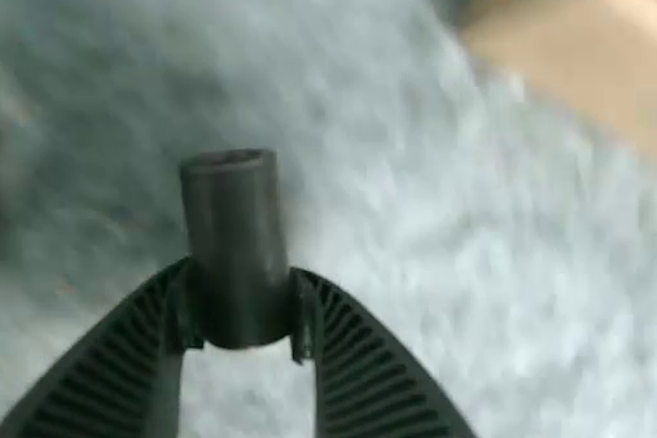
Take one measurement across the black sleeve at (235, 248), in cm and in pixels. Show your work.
Physical span ~ 1.8 cm
Edges: (190, 254), (285, 243)
Apparent span = sqrt((285 - 190)**2 + (254 - 243)**2) = 96 px
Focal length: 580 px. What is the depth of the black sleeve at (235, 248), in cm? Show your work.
Distance = focal length * physical span / apparent span = 580 * 1.8 / 96 = 10.9 cm
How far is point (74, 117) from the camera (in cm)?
13.1
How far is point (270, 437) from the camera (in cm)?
13.4
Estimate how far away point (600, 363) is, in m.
0.14
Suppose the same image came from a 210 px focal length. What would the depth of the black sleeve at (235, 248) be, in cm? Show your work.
Distance = focal length * physical span / apparent span = 210 * 1.8 / 96 = 3.9 cm
